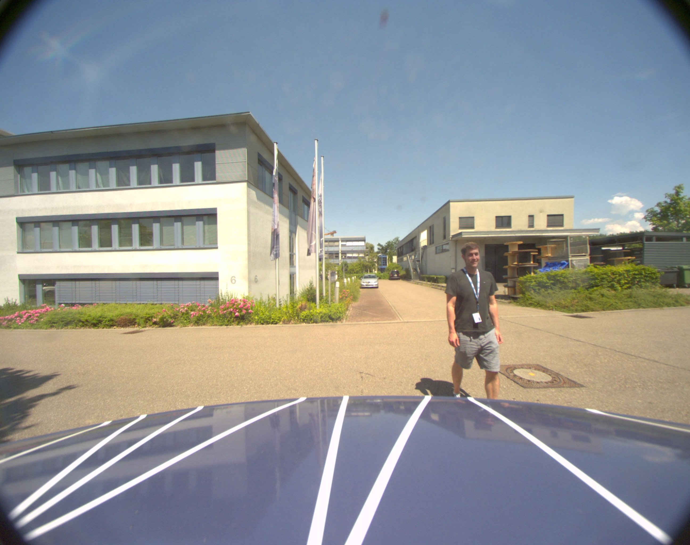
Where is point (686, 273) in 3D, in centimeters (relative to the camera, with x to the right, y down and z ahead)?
(1975, -7, 1407)

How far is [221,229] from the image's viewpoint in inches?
472

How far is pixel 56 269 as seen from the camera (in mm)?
13410

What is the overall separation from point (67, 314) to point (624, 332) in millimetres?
18263

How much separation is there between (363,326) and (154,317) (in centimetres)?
745

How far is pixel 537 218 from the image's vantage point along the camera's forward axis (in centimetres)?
2556

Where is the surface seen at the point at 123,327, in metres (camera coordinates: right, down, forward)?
(-7.84, 1.86, 8.54)

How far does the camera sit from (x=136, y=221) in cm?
1282

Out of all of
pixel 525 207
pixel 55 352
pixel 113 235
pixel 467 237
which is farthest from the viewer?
pixel 525 207

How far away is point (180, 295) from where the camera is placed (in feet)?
41.1

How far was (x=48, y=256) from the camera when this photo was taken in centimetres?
1346

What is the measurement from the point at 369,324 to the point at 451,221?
22.4 meters

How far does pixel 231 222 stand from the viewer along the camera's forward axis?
11879 millimetres

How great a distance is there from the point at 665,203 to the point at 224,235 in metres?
35.0

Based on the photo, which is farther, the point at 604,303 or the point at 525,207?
the point at 525,207

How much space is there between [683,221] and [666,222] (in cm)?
193

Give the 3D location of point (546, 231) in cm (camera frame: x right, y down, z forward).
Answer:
(1881, -411, 2282)

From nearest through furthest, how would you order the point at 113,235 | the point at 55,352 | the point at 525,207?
the point at 55,352
the point at 113,235
the point at 525,207

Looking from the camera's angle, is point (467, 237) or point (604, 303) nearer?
point (604, 303)

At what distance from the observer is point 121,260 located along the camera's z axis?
12.8 meters

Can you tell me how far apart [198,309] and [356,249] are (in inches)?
2040

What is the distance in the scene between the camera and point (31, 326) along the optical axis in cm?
913
